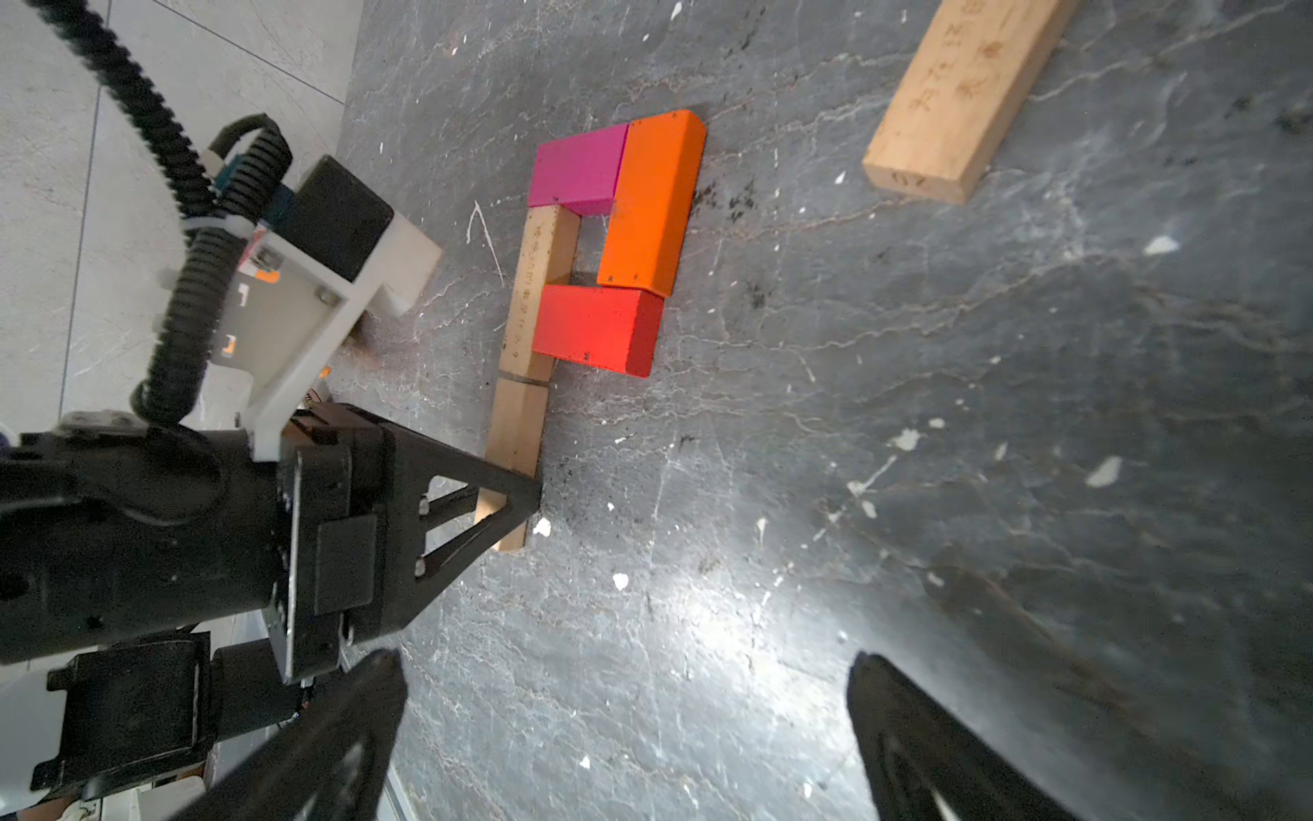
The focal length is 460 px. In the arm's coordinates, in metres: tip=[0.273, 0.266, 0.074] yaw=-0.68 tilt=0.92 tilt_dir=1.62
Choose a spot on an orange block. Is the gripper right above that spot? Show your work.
Orange block: pixel (667, 138)
Spot straight below the gripper: (772, 614)
Offset right in the image ≈ -0.024 m
Offset up in the image ≈ 0.155 m
Image right, in the arm's axes = (cos(yaw), sin(yaw)) = (cos(-0.68), sin(-0.68)) = (0.778, -0.629)
Image up, in the arm's axes = (-sin(yaw), cos(yaw)) = (0.629, 0.778)
Move = offset right * image right + offset up * image up = -0.024 * (0.778, -0.629) + 0.155 * (0.629, 0.778) = (0.079, 0.136) m
New position = tip + move = (0.273, 0.266) + (0.079, 0.136) = (0.352, 0.402) m
Length of the move = sqrt(0.079^2 + 0.136^2) = 0.157 m
Lined up (within 0.02 m)? 0.157 >= 0.02, so no
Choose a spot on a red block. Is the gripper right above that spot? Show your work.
Red block: pixel (599, 326)
Spot straight below the gripper: (772, 614)
Offset right in the image ≈ -0.061 m
Offset up in the image ≈ 0.096 m
Image right, in the arm's axes = (cos(yaw), sin(yaw)) = (cos(-0.68), sin(-0.68)) = (0.778, -0.629)
Image up, in the arm's axes = (-sin(yaw), cos(yaw)) = (0.629, 0.778)
Move = offset right * image right + offset up * image up = -0.061 * (0.778, -0.629) + 0.096 * (0.629, 0.778) = (0.013, 0.113) m
New position = tip + move = (0.273, 0.266) + (0.013, 0.113) = (0.286, 0.379) m
Length of the move = sqrt(0.013^2 + 0.113^2) = 0.114 m
Lined up (within 0.02 m)? 0.114 >= 0.02, so no
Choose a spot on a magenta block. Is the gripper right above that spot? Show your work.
Magenta block: pixel (576, 169)
Spot straight below the gripper: (772, 614)
Offset right in the image ≈ -0.075 m
Offset up in the image ≈ 0.167 m
Image right, in the arm's axes = (cos(yaw), sin(yaw)) = (cos(-0.68), sin(-0.68)) = (0.778, -0.629)
Image up, in the arm's axes = (-sin(yaw), cos(yaw)) = (0.629, 0.778)
Move = offset right * image right + offset up * image up = -0.075 * (0.778, -0.629) + 0.167 * (0.629, 0.778) = (0.047, 0.177) m
New position = tip + move = (0.273, 0.266) + (0.047, 0.177) = (0.320, 0.443) m
Length of the move = sqrt(0.047^2 + 0.177^2) = 0.183 m
Lined up (within 0.02 m)? 0.183 >= 0.02, so no
